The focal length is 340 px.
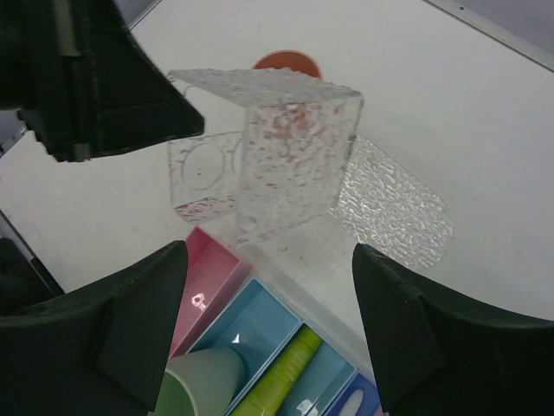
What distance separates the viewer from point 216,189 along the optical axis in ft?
0.889

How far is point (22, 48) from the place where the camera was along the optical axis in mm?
136

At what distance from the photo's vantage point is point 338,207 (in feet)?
1.536

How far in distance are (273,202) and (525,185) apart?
1.322 ft

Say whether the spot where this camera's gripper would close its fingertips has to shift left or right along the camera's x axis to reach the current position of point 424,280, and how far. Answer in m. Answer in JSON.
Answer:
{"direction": "right", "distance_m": 0.046}

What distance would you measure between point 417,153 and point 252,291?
0.291m

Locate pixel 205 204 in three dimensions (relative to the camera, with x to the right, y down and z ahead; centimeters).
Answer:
(-5.5, -0.2, 26.8)

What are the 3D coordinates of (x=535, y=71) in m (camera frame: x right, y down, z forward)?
(0.365, -0.190, 0.473)

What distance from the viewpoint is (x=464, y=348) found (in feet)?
0.203

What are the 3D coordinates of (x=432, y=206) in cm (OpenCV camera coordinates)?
(20.8, 0.0, 44.9)

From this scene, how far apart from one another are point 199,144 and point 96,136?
0.290 feet

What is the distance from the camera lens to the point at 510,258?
41.9 cm

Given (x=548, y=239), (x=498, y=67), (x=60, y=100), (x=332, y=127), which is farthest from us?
(x=498, y=67)

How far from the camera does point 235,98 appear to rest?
0.175 m

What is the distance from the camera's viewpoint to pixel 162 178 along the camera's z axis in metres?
0.522

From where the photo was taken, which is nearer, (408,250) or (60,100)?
(60,100)

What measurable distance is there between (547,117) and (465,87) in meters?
0.112

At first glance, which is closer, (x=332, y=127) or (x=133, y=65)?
(x=133, y=65)

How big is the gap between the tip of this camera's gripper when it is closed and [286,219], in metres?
0.069

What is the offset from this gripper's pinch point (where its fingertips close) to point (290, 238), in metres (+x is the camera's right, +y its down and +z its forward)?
(0.024, 0.025, 0.319)

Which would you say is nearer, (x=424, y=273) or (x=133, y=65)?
(x=133, y=65)

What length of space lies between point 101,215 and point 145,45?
0.307m

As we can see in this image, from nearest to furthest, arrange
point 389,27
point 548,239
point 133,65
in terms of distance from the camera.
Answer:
1. point 133,65
2. point 548,239
3. point 389,27

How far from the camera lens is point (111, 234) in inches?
20.12

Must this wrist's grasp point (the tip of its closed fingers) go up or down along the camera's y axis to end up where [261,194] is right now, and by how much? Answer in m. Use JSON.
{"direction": "up", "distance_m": 0.026}

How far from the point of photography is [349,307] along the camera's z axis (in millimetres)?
434

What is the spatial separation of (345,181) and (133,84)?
13.39 inches
